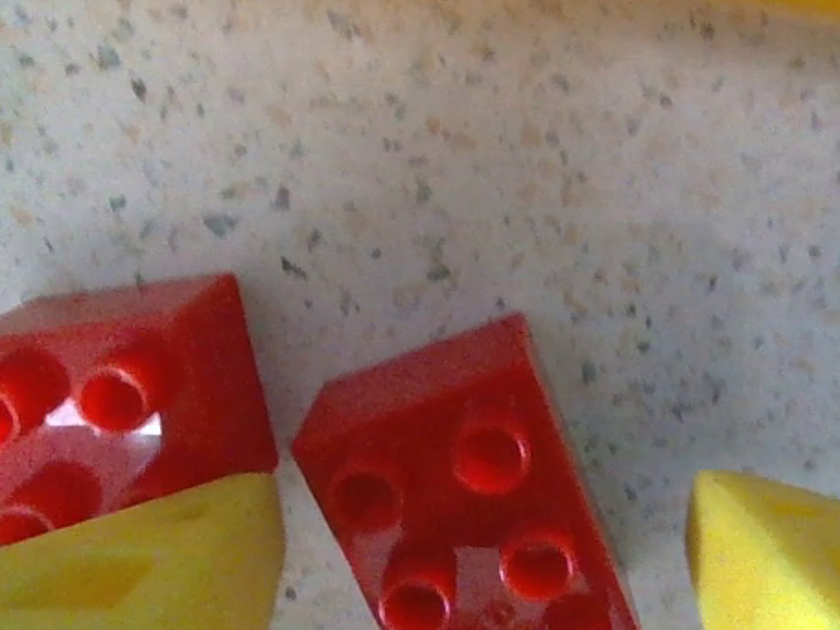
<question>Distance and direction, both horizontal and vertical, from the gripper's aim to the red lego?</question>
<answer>left by 0.3 centimeters and up by 0.4 centimeters</answer>
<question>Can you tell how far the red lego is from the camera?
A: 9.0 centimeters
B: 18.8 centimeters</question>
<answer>A: 9.0 centimeters</answer>
